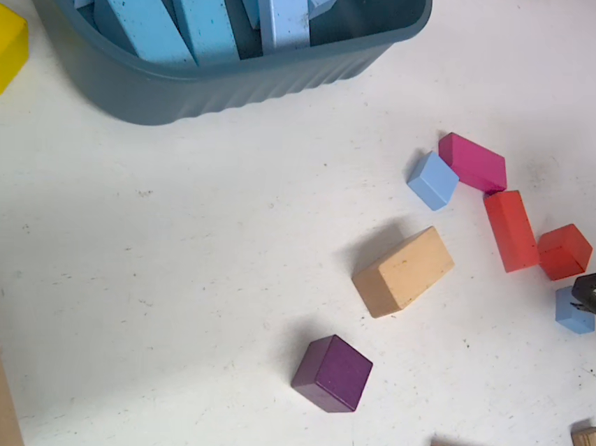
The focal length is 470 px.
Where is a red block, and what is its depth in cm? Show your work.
Pixel: (507, 213)
Edges: (500, 192), (524, 267)
Size in the image = sqrt((524 - 500)^2 + (267 - 192)^2) = 79 px
Actual size ≈ 6.0 cm
Depth = focal length * actual size / size in the image = 470 * 6.0 / 79 = 35.7 cm
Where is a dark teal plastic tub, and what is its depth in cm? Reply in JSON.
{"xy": [381, 12], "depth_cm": 34.8}
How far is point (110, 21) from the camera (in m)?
0.249
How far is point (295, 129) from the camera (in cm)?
31.7
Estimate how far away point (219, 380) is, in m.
0.252
